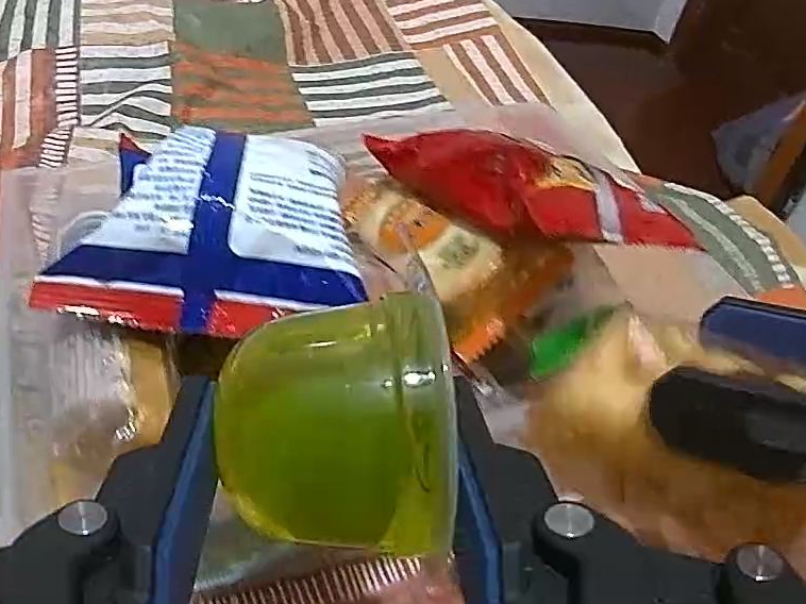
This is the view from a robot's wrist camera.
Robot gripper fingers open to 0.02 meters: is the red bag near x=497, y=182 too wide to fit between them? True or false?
True.
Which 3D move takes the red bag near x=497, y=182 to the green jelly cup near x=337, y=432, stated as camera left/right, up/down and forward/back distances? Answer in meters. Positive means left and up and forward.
(+0.057, -0.048, -0.125)
